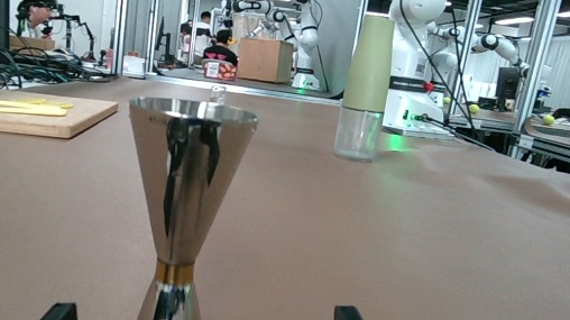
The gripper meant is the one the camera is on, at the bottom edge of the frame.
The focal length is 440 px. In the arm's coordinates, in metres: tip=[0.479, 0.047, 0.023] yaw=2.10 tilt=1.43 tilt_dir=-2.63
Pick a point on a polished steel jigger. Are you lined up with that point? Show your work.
Polished steel jigger: pixel (192, 143)
Where the gripper would land if lowered straight down: (207, 312)
Error right in the image ≈ -0.011 m
Error up in the image ≈ -0.009 m (measured parallel to the ground, though from here the point appears above the landing spot)
Image right, in the arm's axes = (cos(yaw), sin(yaw)) = (cos(2.10), sin(2.10)) = (-0.505, 0.863)
Image up, in the arm's axes = (-sin(yaw), cos(yaw)) = (-0.863, -0.505)
Move = error right × image right + error up × image up = -0.011 × (-0.505, 0.863) + (-0.009) × (-0.863, -0.505) = (0.013, -0.005) m
Target = tip + move = (0.479, 0.047) + (0.013, -0.005) = (0.492, 0.042) m
Distance to move = √(0.013² + (-0.005)²) = 0.014 m
Lined up (within 0.02 m)? 0.014 < 0.02, so yes
